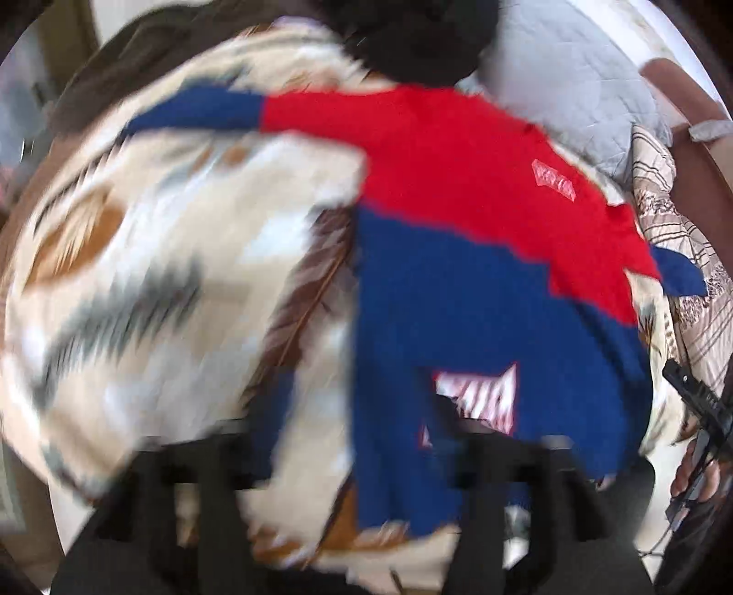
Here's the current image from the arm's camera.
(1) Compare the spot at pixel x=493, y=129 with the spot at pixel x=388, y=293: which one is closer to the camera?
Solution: the spot at pixel x=388, y=293
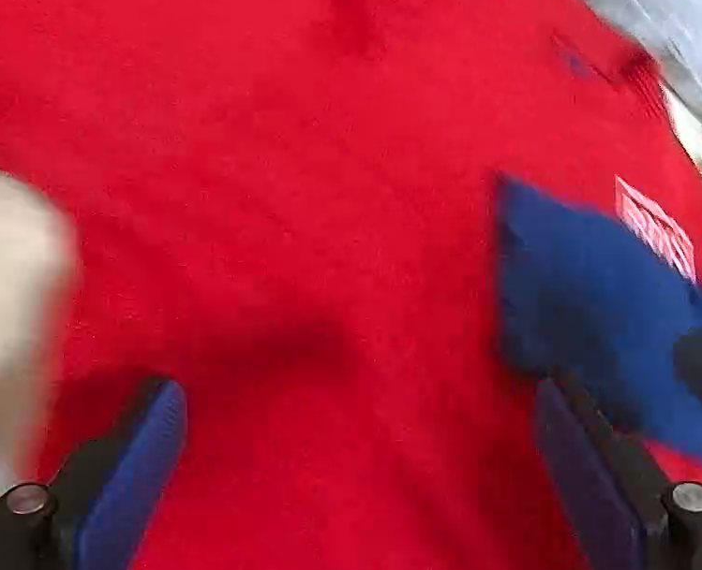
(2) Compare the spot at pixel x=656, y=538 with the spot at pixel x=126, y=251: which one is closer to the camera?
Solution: the spot at pixel x=656, y=538
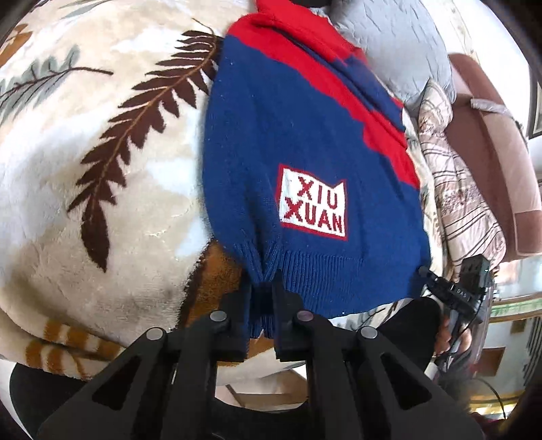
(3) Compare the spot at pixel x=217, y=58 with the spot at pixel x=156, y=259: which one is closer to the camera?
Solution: the spot at pixel x=156, y=259
